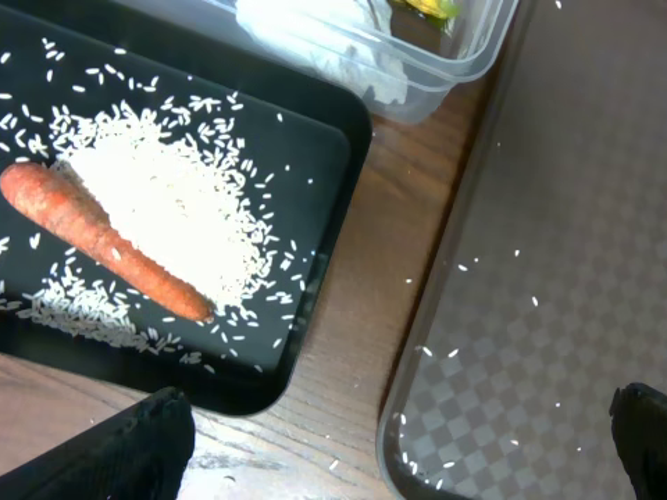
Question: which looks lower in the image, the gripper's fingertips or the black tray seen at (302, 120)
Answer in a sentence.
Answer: In the image, the gripper's fingertips appear lower than the black tray seen at (302, 120).

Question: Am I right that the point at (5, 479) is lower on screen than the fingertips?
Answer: Yes.

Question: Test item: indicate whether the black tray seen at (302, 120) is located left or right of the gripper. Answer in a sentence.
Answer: To grasp the black tray seen at (302, 120), the jaws have to slide left.

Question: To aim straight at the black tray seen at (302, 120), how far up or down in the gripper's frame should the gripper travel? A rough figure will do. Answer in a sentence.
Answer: In the wrist camera image, the vertical offset of the black tray seen at (302, 120) from the gripper's pointing line is 2 cm up.

